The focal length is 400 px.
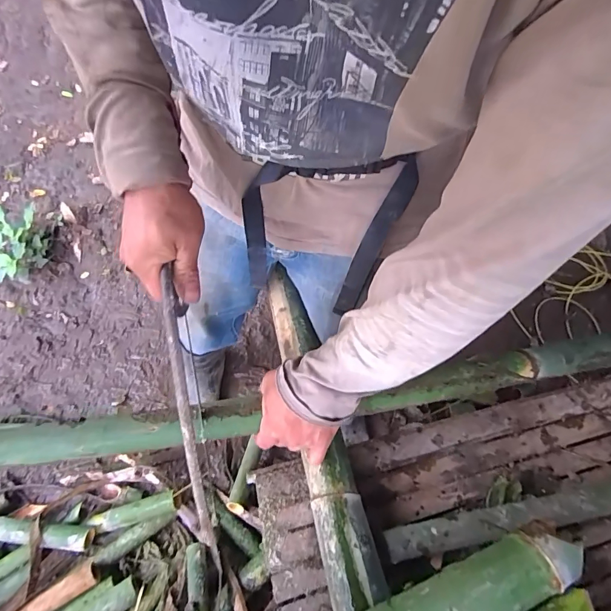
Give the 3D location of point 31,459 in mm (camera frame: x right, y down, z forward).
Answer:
(-298, 167, 431)

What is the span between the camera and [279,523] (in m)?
0.52

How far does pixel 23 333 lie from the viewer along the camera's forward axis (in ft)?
3.76

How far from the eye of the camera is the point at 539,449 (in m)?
0.60

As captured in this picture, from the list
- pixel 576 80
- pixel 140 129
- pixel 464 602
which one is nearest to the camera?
pixel 576 80

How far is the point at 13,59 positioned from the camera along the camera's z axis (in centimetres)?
150.0

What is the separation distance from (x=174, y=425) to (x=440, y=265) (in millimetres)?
347

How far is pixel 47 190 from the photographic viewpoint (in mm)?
1332

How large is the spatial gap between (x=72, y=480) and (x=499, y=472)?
3.037 feet

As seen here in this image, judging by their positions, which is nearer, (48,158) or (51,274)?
(51,274)

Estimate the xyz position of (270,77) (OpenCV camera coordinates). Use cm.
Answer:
(-2.3, -15.1, 25.9)

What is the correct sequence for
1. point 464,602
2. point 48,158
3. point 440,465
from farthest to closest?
1. point 48,158
2. point 440,465
3. point 464,602

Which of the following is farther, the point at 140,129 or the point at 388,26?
the point at 140,129

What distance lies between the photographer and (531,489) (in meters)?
0.57

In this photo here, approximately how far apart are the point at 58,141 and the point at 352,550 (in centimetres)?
160.0

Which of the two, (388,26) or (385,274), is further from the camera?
(385,274)

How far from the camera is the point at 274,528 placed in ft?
1.68

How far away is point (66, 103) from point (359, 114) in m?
1.69

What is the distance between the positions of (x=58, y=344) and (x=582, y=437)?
1.26 meters

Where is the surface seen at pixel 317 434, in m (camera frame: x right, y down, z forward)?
(0.014, 0.149, 0.471)

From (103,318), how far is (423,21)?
124.9cm

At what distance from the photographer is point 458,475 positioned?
56.6 centimetres

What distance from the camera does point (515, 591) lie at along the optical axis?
1.208 feet
